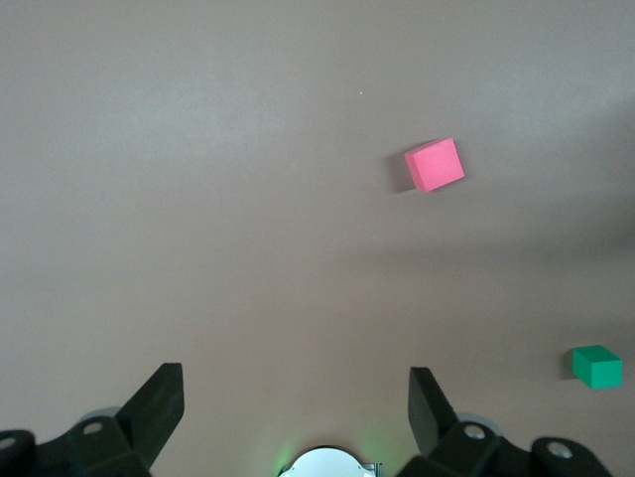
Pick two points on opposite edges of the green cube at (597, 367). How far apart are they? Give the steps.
Physical size ≈ 7.2 cm
Endpoints: (597, 346), (597, 389)
Size in the image = 389 − 346 = 43 px
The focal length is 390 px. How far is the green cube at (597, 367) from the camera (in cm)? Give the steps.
Depth = focal length × physical size / size in the image = 390 × 7.2 / 43 = 65.3 cm
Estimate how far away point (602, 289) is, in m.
0.65
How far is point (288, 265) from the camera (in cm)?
64.8
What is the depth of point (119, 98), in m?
0.59
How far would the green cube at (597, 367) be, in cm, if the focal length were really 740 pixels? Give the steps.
Depth = focal length × physical size / size in the image = 740 × 7.2 / 43 = 123.9 cm
